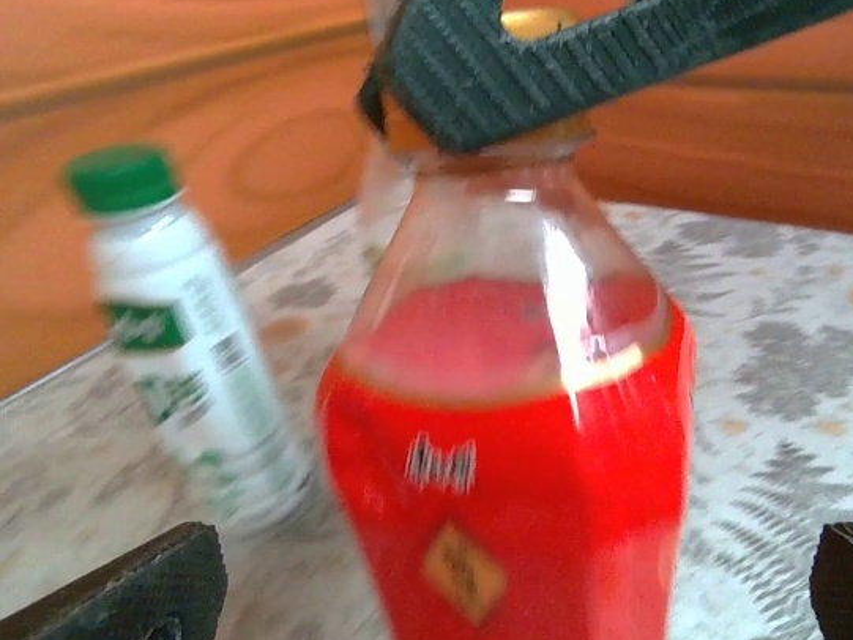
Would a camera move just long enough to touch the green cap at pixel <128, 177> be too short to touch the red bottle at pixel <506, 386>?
No.
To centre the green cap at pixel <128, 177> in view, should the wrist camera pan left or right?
Left.
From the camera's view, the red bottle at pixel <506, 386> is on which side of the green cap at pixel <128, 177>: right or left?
Right.
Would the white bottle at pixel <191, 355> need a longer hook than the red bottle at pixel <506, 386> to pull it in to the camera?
Yes.
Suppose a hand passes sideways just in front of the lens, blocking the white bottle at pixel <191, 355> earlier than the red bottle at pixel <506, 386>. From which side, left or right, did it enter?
Left.
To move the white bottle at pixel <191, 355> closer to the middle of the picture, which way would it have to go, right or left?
Right.
